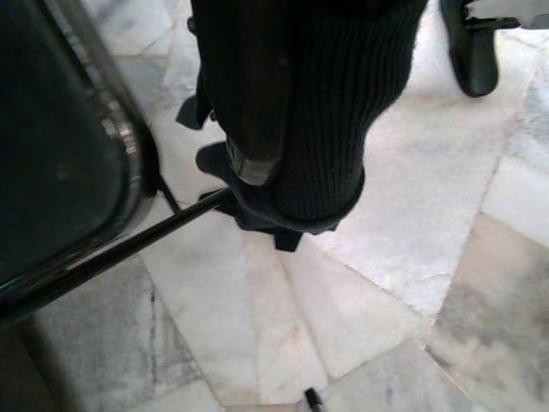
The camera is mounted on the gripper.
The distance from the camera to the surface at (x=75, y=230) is 0.250 m.
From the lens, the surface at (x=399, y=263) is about 0.644 m away.
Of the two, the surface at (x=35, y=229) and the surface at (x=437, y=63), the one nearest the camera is the surface at (x=35, y=229).
